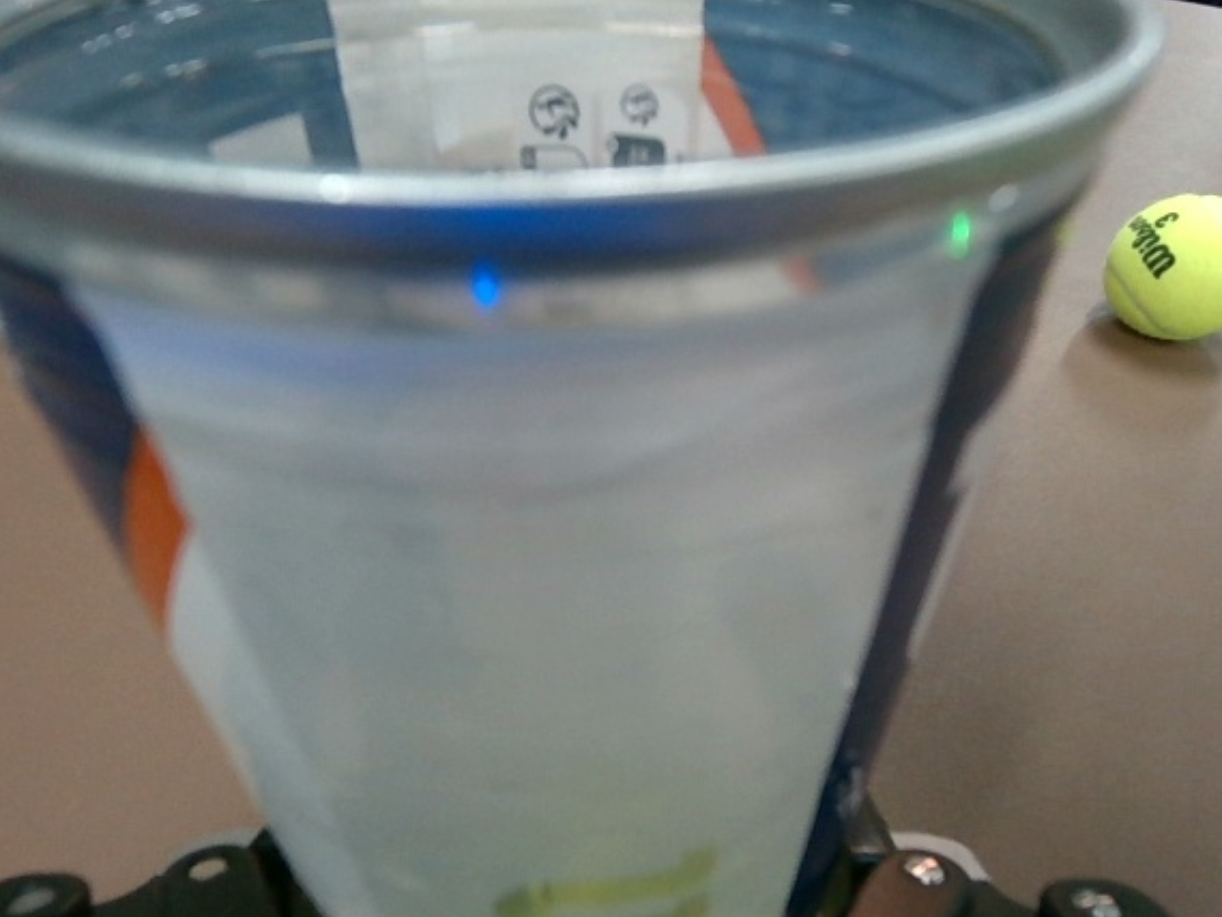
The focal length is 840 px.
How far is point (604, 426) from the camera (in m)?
0.080
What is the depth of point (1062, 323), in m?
0.418
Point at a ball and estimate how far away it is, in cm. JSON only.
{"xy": [1190, 260], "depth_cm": 37.4}
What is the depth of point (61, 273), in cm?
8.7
